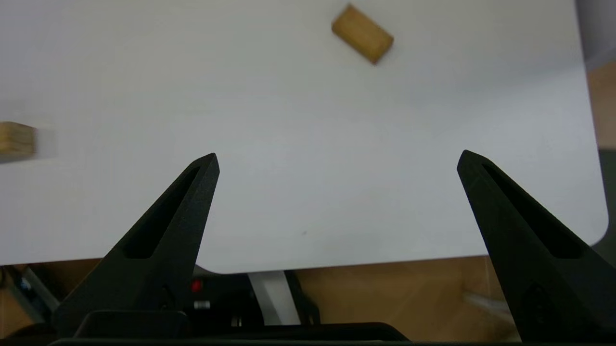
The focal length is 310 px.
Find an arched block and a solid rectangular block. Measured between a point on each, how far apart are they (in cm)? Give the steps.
Arched block: at (17, 139), depth ~ 29.5 cm
Solid rectangular block: at (362, 33), depth ~ 30.8 cm
Gap across the image ~ 34.8 cm
Depth gap = 30.8 - 29.5 = 1.3 cm
Distance = sqrt(gap across the image**2 + depth gap**2) = sqrt(34.8**2 + 1.3**2) = 34.8 cm
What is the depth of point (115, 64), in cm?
32.3
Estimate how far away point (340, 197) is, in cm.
30.3
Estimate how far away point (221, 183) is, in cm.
30.7
